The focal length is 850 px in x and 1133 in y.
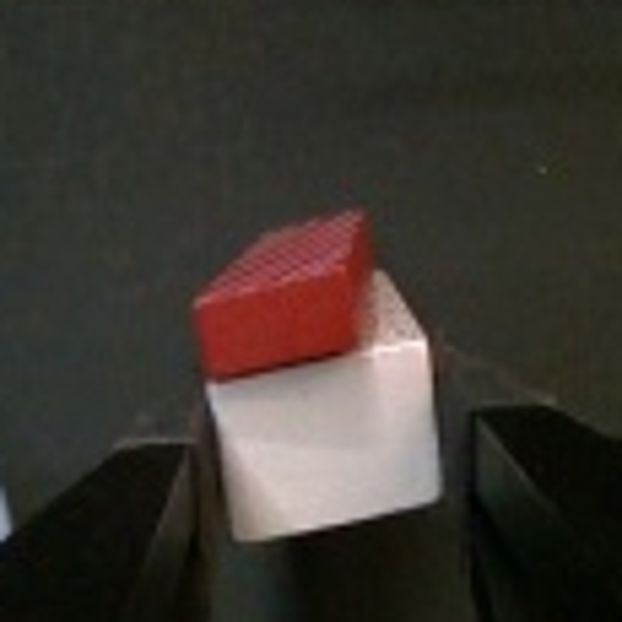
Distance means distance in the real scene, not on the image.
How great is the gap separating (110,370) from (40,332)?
0.065 feet

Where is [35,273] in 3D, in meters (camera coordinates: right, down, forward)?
(-0.069, -0.007, 0.213)

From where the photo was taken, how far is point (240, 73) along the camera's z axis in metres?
0.230

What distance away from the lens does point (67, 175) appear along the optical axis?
22.2 centimetres

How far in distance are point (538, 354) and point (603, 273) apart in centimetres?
2.4

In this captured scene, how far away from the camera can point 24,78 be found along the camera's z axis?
0.233 m

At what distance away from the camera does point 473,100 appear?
22.4cm

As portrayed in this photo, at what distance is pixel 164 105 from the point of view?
22.8cm

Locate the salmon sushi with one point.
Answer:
(283, 311)

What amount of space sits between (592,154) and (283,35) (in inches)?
3.39

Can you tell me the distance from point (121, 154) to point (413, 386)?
12.5 cm

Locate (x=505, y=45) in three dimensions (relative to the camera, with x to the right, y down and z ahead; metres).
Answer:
(0.053, -0.054, 0.230)

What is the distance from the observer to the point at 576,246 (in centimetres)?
20.9

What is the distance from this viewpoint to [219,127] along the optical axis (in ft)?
0.738

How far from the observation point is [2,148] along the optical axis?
0.226 metres
